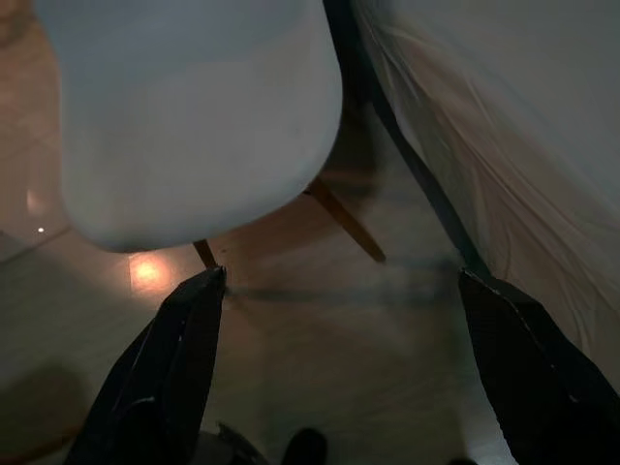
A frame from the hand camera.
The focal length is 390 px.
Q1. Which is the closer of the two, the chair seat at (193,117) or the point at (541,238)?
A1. The point at (541,238)

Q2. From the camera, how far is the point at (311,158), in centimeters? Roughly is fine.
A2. 44 centimeters

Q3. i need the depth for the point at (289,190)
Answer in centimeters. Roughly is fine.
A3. 45 centimeters

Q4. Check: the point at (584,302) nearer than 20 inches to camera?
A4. Yep

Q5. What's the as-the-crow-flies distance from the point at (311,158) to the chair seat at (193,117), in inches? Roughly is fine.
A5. 8 inches

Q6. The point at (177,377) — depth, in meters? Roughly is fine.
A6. 0.07 meters

